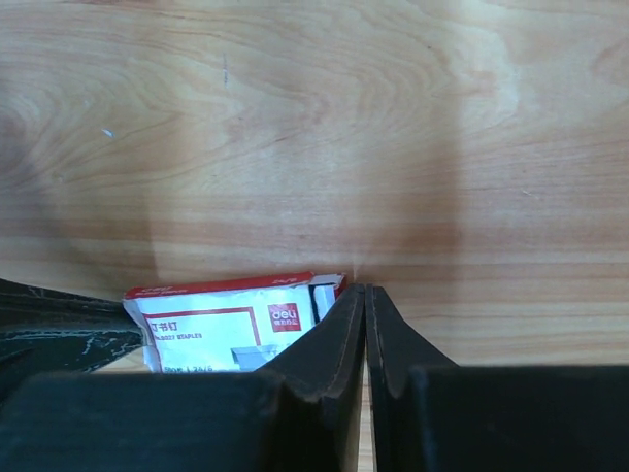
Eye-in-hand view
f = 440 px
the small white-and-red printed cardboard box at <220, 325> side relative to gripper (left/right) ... left
